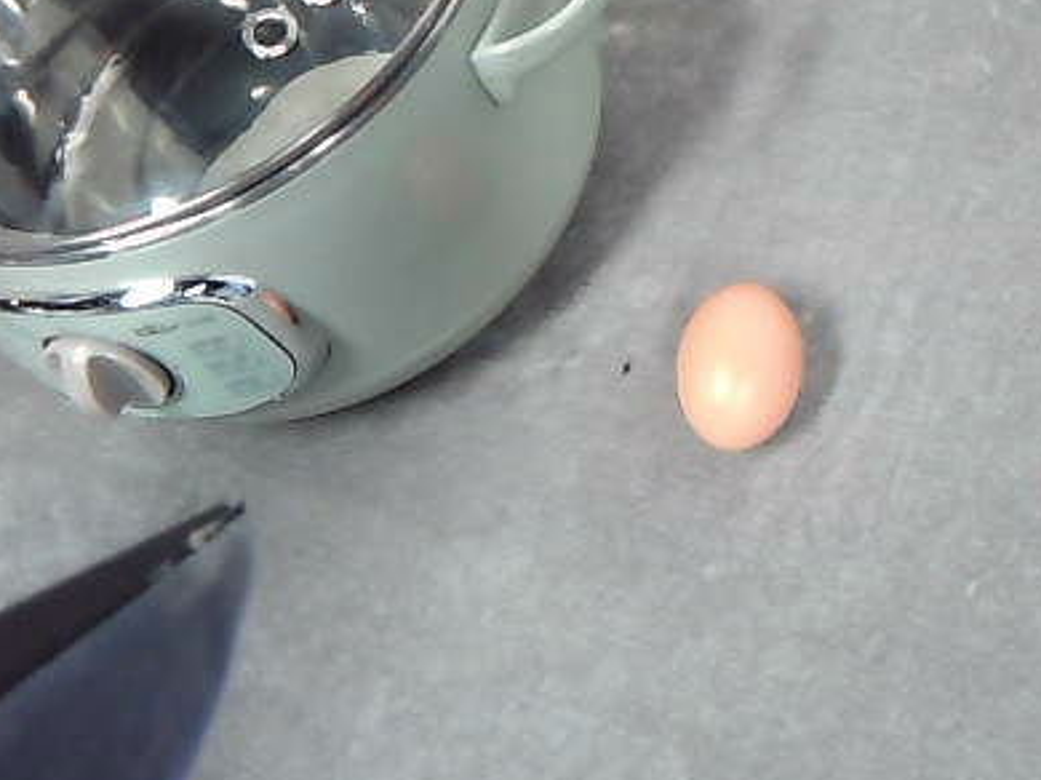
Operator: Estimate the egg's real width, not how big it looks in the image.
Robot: 0.043 m
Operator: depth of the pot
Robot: 0.369 m
